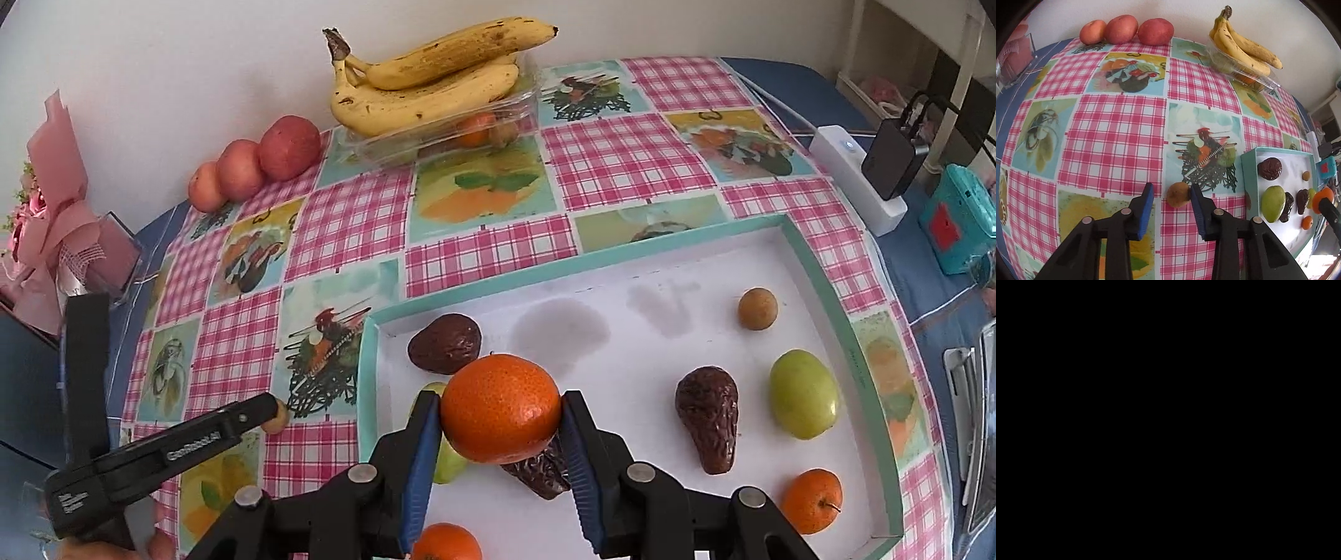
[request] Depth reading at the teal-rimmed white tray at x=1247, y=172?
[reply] 14.8 cm
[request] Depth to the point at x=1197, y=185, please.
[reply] 11.3 cm
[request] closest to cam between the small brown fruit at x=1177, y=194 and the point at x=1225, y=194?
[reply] The small brown fruit at x=1177, y=194
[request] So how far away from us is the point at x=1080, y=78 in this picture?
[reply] 14.8 cm
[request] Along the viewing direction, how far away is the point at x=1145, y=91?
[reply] 16.2 cm
